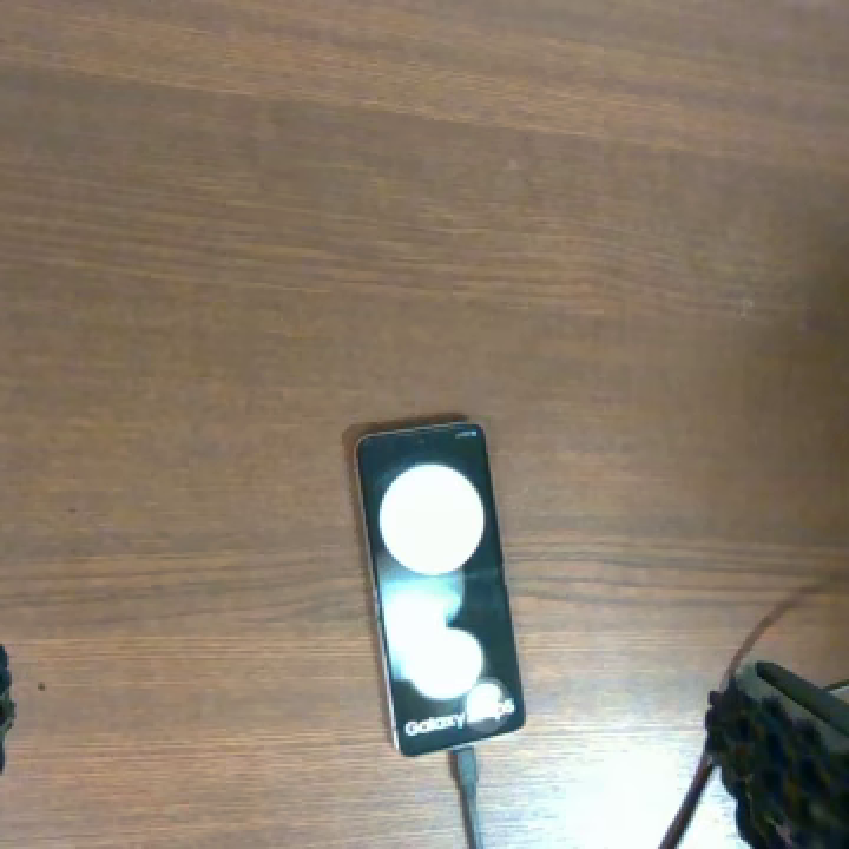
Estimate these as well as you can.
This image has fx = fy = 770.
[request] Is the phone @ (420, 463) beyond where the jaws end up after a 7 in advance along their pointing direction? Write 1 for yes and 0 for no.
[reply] 1
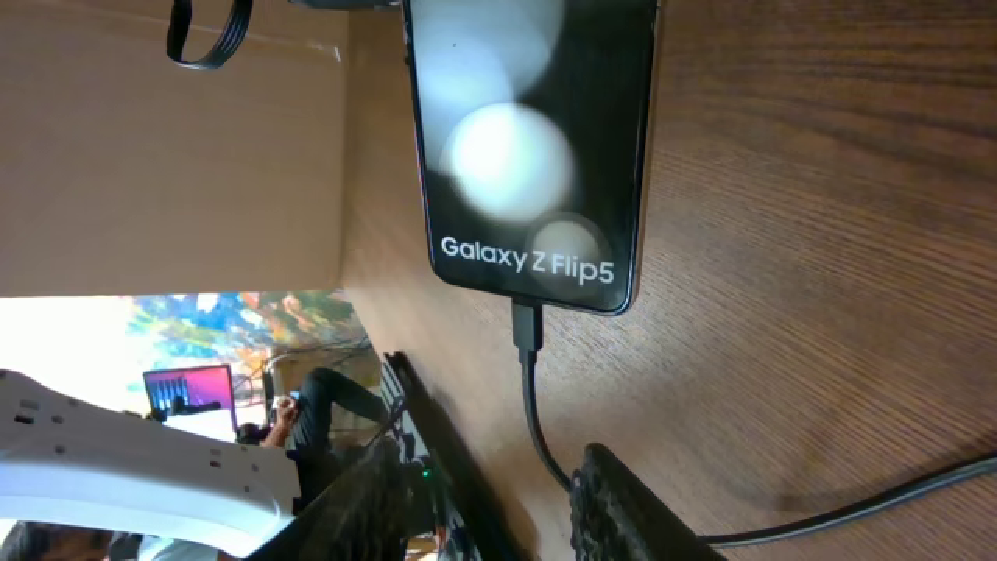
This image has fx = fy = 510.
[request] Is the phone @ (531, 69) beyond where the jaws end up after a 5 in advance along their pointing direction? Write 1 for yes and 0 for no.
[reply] 0
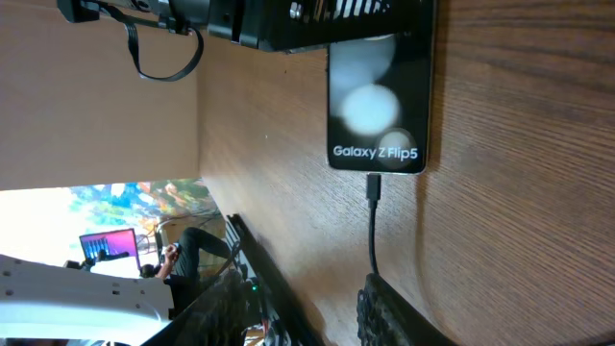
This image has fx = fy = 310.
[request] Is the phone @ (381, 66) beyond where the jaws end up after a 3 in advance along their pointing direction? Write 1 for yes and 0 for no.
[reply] 1
